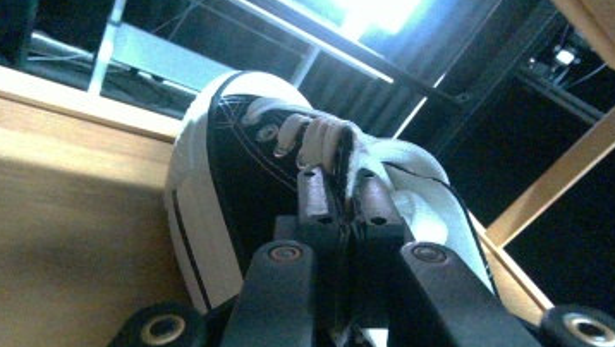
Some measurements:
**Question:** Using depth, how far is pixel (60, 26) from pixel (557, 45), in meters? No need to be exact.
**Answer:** ~1.76 meters

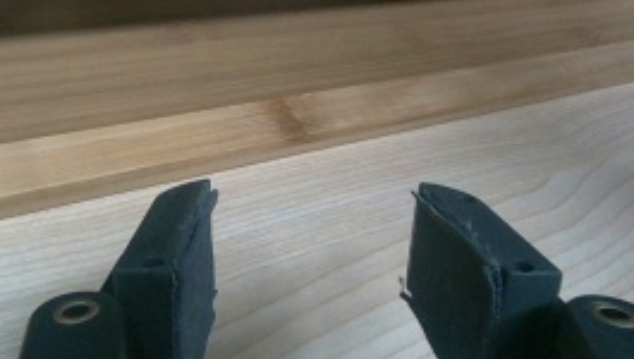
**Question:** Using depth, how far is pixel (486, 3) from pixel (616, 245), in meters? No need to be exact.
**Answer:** ~0.16 meters

